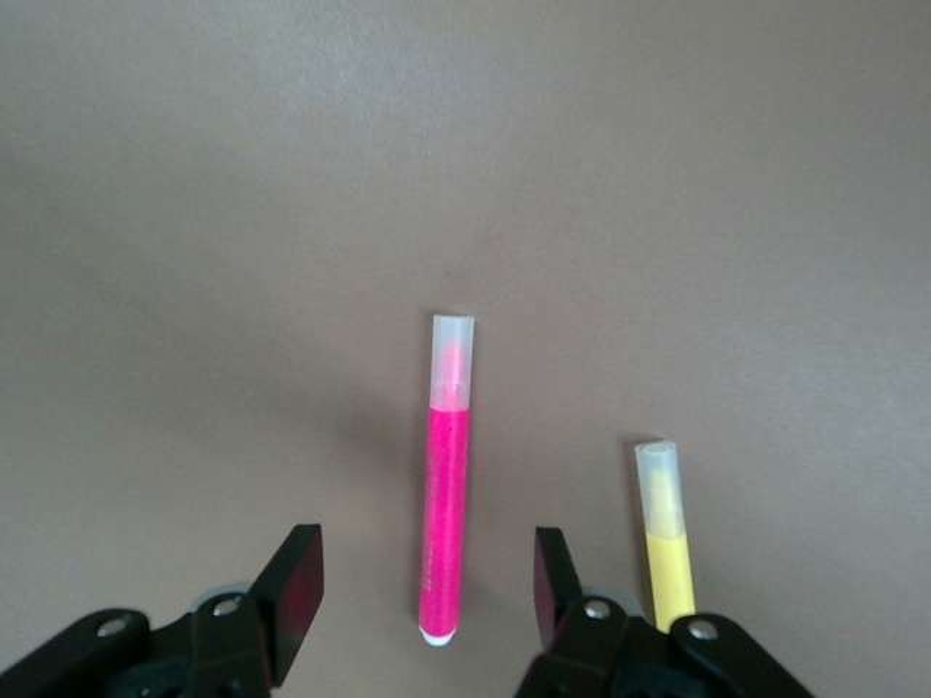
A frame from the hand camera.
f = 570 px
- If the arm must stay on the far side of the yellow pen seen at x=658, y=461 from the magenta-pink pen seen at x=451, y=370, which side of the yellow pen seen at x=658, y=461 should it be on, right or left?
- right
- If this image were mirrored top-to-bottom, would the magenta-pink pen seen at x=451, y=370 then be to the left or right of the yellow pen seen at x=658, y=461?
- left
